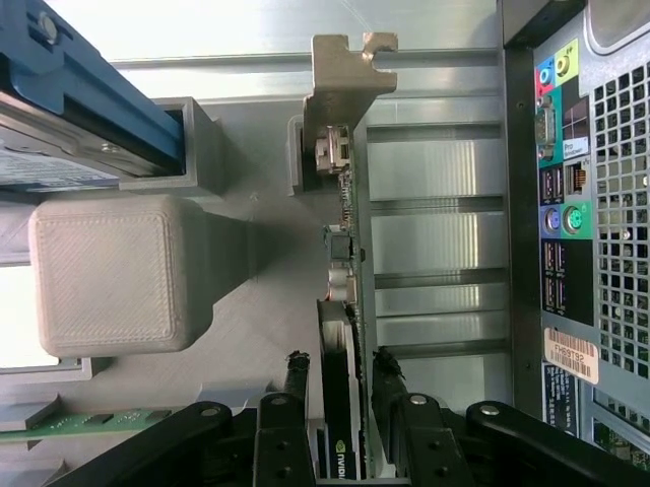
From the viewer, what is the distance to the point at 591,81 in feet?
0.527

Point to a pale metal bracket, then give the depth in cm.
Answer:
[341,71], 8.9 cm

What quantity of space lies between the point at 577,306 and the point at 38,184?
24.2 centimetres

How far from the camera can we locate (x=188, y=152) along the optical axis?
0.169 metres

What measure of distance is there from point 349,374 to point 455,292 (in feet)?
0.350

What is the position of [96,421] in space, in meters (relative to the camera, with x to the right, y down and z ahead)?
(-0.111, 0.085, 0.193)

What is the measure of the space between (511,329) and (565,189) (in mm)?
74

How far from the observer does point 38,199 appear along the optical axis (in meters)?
0.199

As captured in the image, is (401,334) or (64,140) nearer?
(64,140)

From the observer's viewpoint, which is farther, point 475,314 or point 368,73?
point 475,314

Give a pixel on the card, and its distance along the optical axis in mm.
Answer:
(343, 253), 140 mm

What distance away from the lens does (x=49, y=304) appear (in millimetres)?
69

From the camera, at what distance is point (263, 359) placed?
8.36 inches

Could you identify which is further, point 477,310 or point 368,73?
point 477,310

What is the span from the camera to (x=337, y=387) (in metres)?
0.137

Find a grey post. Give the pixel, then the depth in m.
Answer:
[108,274], 0.069 m

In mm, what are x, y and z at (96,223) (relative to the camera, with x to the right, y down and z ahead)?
(-39, -4, 69)

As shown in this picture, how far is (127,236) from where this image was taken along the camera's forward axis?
68 millimetres

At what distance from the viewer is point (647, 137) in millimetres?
137

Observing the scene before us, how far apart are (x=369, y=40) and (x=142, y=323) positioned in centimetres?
7.4
